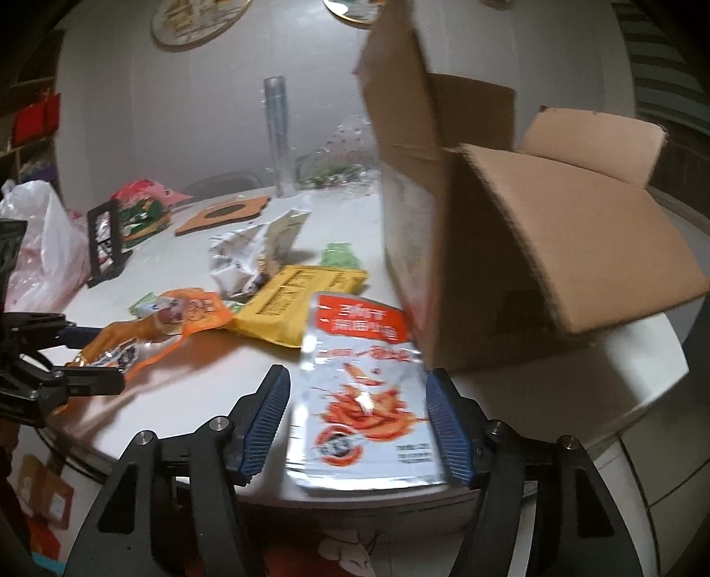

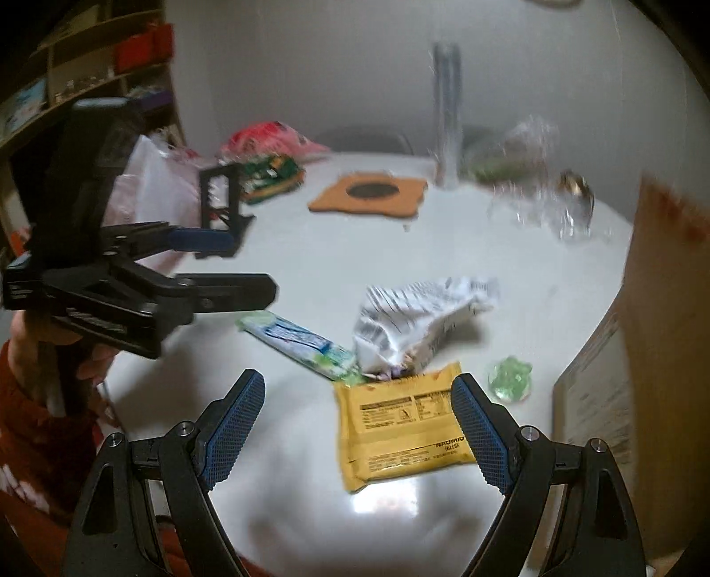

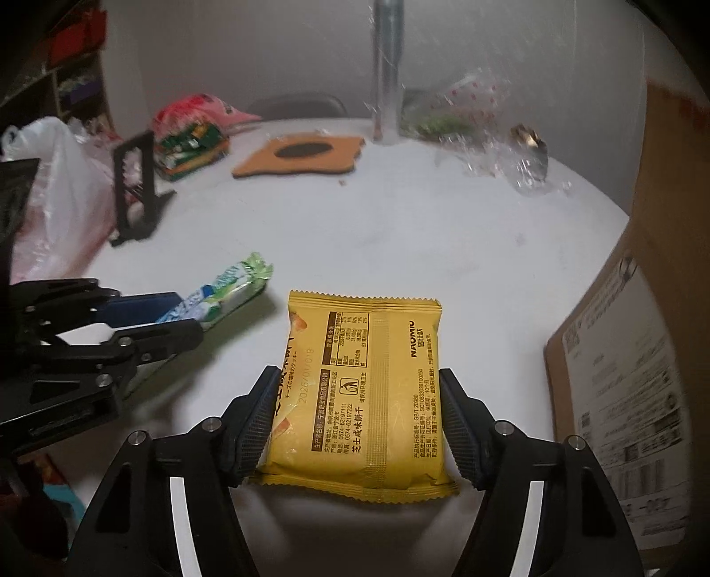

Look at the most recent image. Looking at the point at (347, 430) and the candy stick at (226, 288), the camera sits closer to the point at (347, 430).
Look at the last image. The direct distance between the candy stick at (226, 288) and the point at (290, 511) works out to 126 mm.
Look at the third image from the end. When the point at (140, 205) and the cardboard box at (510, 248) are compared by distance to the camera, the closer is the cardboard box at (510, 248).
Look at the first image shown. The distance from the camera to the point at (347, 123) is 522 mm.
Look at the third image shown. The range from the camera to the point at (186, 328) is 120 mm.
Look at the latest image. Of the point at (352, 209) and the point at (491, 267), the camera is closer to the point at (491, 267).
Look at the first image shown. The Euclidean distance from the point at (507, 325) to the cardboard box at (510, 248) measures 44 mm.
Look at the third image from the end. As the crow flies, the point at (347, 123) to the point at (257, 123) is 750 mm.
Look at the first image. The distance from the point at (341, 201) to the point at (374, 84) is 383 mm.
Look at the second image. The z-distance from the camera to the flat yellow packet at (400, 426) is 160 mm.
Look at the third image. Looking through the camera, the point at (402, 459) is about 87 mm away.
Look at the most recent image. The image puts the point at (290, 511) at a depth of 103 mm.
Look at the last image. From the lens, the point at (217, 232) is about 254 mm away.
